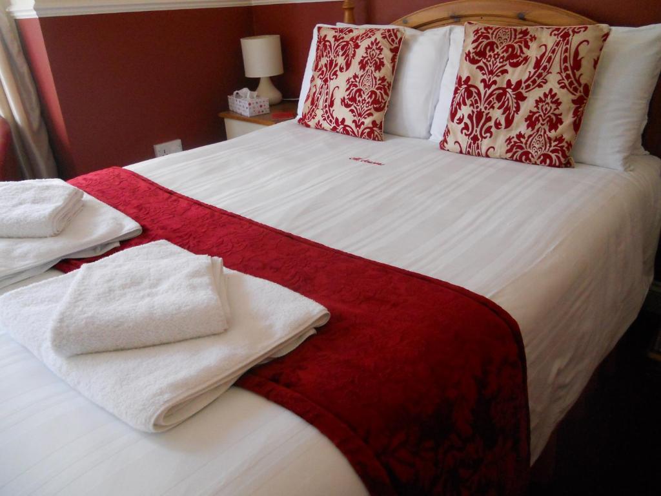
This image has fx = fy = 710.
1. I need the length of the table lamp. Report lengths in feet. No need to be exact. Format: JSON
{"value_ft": 1}
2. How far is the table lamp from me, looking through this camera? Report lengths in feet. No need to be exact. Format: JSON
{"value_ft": 10}
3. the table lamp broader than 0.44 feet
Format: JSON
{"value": true}
